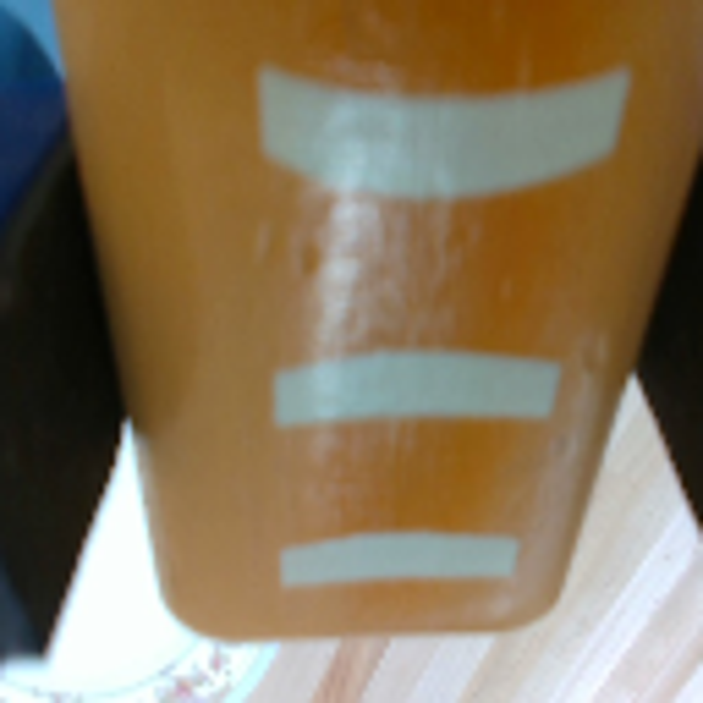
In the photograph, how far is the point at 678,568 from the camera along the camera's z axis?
0.445 meters

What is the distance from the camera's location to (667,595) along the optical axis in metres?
0.455

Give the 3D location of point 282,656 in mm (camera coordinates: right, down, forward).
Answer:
(-46, 151, 449)

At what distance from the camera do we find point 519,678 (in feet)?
1.567

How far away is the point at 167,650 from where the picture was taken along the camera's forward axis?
0.438m

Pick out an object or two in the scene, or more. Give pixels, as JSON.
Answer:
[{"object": "bread", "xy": [370, 304]}]

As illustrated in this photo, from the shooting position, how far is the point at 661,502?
421mm

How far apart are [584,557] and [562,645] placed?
0.062m

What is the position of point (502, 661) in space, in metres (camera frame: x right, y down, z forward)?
(0.103, 0.161, 0.471)

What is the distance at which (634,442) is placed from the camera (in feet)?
1.327

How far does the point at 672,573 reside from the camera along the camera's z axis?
1.467 ft

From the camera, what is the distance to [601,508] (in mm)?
422
